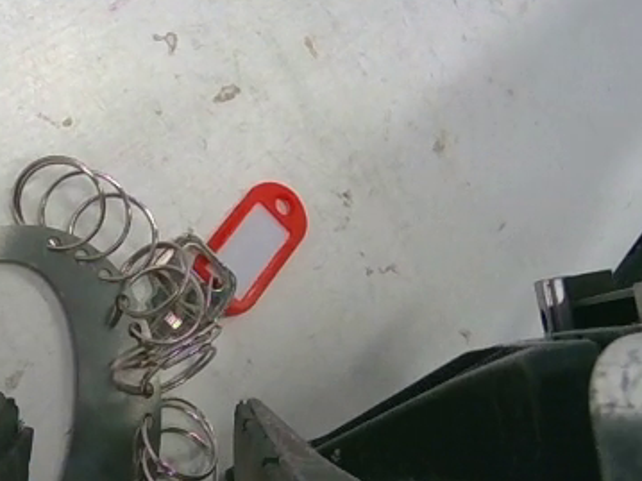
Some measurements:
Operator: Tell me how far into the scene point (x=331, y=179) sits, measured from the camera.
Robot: 26.4 centimeters.
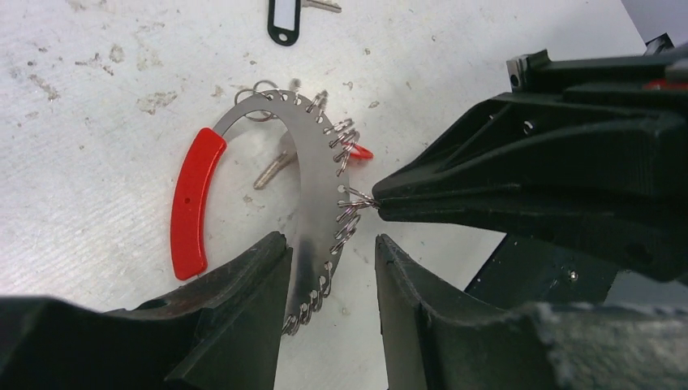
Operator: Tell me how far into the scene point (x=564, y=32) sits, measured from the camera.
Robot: 42.3 centimeters.
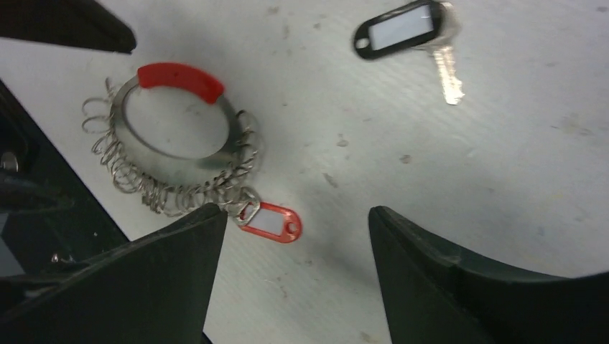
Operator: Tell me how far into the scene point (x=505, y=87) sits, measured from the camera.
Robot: 15.0 centimeters.
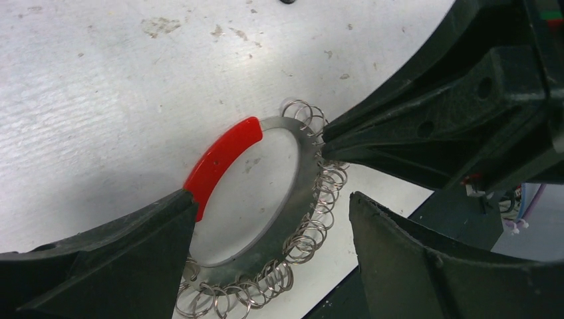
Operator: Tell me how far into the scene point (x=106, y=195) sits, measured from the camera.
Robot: 15.2 centimeters.
